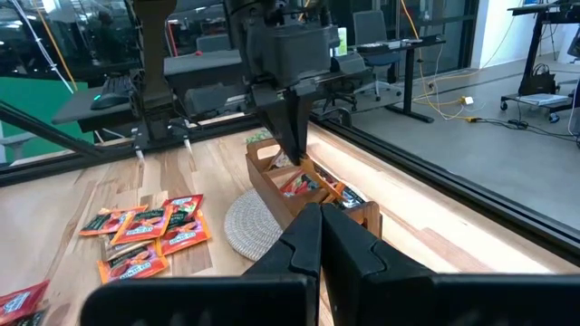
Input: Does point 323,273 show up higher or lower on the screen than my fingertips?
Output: lower
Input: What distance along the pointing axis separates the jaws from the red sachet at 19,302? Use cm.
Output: 13.7 centimetres
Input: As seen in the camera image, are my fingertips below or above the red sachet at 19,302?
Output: above
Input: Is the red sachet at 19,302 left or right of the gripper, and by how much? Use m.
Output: 0.301 metres left
